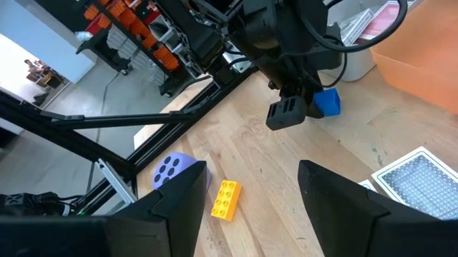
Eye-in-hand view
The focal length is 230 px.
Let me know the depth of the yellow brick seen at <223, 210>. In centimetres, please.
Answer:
approximately 37.9 centimetres
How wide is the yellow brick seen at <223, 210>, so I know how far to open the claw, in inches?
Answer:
approximately 1.4 inches
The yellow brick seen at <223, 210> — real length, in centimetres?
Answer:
approximately 6.1 centimetres
